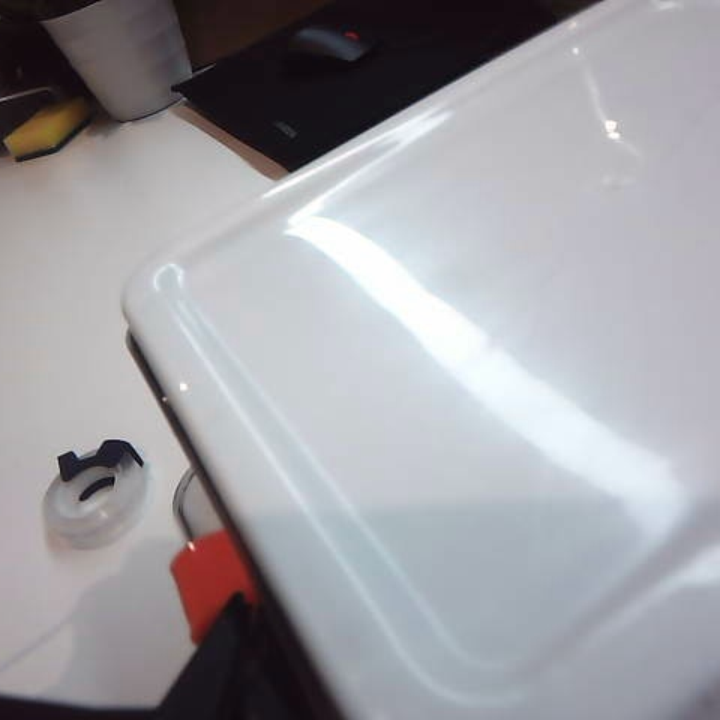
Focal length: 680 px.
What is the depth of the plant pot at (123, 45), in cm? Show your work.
Real size ~ 13.3 cm
Opposite edges: (78, 73), (182, 36)
Apparent size = sqrt((182 - 78)**2 + (73 - 36)**2) = 110 px
Depth = focal length * real size / apparent size = 680 * 13.3 / 110 = 82.2 cm
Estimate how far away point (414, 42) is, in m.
0.650
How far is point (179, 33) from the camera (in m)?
0.857
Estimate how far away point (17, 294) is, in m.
0.569
